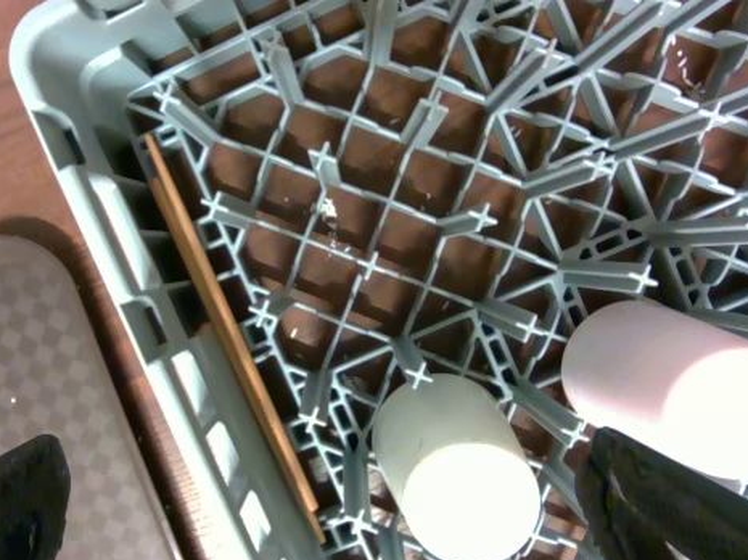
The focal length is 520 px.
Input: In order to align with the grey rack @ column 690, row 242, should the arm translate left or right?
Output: right
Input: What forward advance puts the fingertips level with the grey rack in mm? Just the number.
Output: 186
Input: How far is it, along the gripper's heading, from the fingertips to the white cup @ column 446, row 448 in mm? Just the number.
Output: 101
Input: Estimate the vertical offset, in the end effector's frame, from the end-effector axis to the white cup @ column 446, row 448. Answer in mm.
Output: down 82
